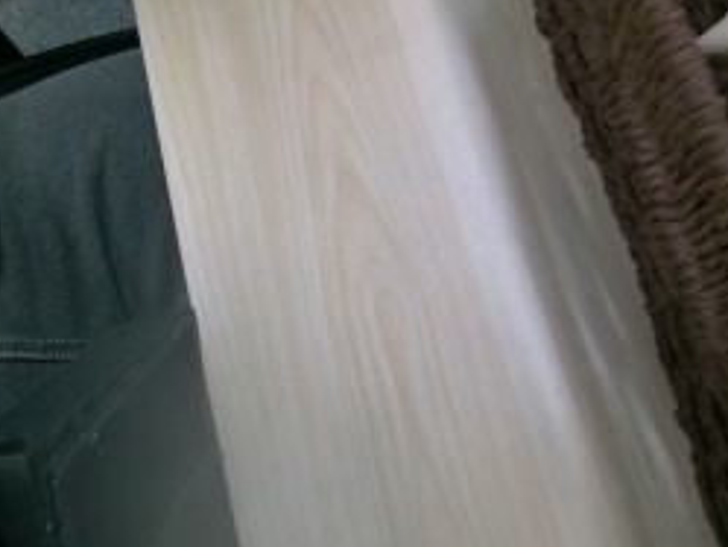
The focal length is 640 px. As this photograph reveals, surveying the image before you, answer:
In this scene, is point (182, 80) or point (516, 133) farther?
point (182, 80)

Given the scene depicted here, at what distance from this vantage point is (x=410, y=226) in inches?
9.39

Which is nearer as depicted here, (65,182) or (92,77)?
(65,182)

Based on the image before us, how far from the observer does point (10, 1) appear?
119.1cm

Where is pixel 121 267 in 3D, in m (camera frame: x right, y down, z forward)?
(-0.133, -0.003, 0.369)

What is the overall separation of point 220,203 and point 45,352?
151mm

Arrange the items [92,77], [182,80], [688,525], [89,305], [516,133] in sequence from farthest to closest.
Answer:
[92,77]
[89,305]
[182,80]
[516,133]
[688,525]

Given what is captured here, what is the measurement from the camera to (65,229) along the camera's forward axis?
362 millimetres

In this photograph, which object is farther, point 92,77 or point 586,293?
point 92,77

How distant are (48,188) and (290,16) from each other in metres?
0.18

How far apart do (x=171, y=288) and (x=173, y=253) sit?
2.0 centimetres

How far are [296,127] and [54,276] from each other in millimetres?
178

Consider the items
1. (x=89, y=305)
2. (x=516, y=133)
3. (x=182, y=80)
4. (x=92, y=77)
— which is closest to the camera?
(x=516, y=133)

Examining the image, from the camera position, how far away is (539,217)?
22.6 cm

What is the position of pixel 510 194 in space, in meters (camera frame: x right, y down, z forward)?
(0.054, -0.029, 0.231)

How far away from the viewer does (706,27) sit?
0.23 m

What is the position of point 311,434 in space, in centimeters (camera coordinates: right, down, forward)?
(-1.8, 5.7, 22.8)

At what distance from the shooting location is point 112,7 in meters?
1.13

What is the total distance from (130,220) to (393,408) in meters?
0.21

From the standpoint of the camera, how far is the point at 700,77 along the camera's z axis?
0.11 m

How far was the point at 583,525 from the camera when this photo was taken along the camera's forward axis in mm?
197

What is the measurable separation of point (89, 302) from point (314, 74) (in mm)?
187

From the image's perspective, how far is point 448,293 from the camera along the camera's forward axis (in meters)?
0.23
